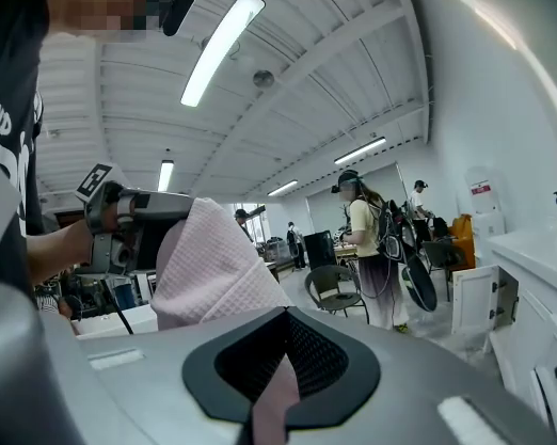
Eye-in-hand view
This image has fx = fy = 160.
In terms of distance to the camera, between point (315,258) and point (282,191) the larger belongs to point (282,191).
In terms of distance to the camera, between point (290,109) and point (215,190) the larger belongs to point (215,190).
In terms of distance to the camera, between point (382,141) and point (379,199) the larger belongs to point (382,141).
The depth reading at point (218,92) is 157 centimetres.
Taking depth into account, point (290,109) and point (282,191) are 256 centimetres apart.
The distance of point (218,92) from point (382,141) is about 286 centimetres.
